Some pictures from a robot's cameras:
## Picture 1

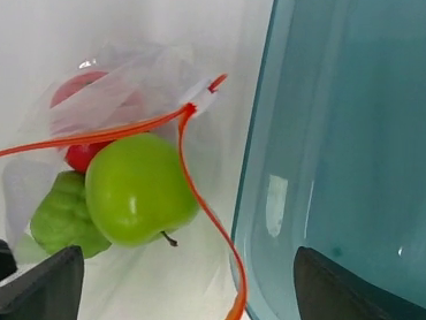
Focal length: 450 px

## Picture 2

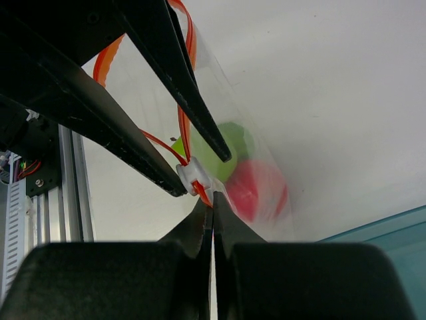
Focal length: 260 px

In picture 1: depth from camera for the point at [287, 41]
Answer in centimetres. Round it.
approximately 29 centimeters
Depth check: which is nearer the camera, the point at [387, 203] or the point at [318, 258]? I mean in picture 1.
the point at [318, 258]
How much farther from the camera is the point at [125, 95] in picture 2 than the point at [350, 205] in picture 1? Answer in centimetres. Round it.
20 centimeters
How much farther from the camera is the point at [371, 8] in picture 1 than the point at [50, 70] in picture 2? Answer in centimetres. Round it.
28 centimeters
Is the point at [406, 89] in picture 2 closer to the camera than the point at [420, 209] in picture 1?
no
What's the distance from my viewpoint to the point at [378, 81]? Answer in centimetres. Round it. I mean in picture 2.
approximately 40 centimeters
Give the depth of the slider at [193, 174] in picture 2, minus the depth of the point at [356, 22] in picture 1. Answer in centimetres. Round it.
-24 centimeters
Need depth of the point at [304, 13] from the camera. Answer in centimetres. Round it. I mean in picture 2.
approximately 51 centimeters
